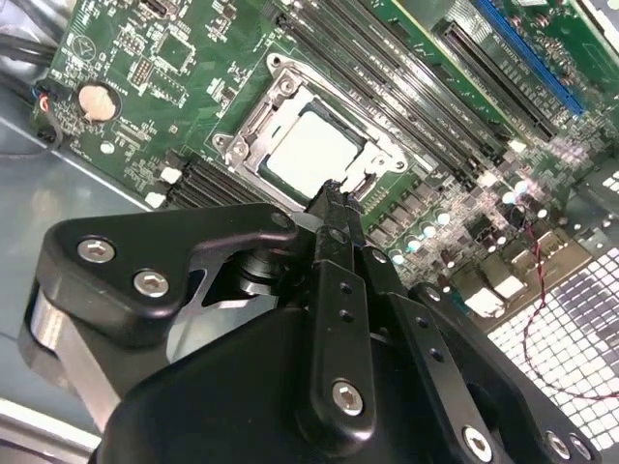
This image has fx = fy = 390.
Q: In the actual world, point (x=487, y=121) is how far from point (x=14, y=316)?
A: Approximately 0.240 meters.
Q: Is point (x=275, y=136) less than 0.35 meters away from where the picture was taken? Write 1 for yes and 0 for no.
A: 1
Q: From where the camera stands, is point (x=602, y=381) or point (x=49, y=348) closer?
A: Point (x=49, y=348).
